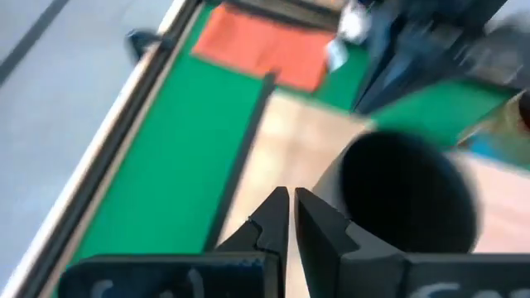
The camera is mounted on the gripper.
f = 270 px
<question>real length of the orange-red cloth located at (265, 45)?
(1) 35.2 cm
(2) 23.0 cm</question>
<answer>(2) 23.0 cm</answer>
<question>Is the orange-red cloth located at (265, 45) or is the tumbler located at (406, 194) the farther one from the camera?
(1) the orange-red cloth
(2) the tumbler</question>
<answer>(1) the orange-red cloth</answer>
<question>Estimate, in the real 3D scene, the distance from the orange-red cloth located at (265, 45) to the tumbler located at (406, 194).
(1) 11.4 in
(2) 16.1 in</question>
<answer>(2) 16.1 in</answer>
